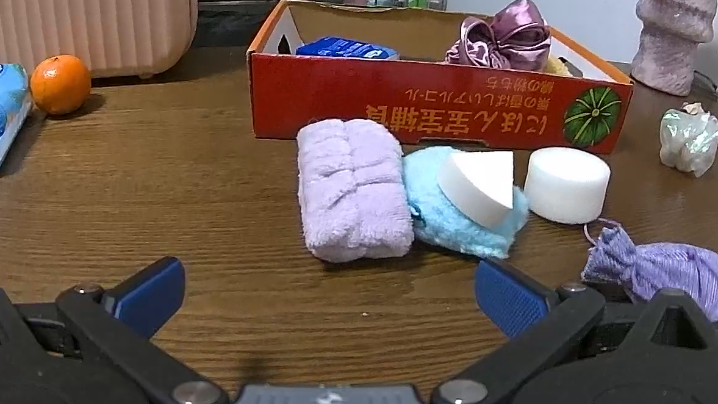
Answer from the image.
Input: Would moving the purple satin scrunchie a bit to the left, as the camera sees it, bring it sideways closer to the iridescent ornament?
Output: no
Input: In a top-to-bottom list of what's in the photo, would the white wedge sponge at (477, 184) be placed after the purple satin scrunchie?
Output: yes
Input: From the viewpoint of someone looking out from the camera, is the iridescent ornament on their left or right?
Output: right
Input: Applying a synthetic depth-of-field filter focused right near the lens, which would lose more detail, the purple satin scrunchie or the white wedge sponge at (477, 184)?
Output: the purple satin scrunchie
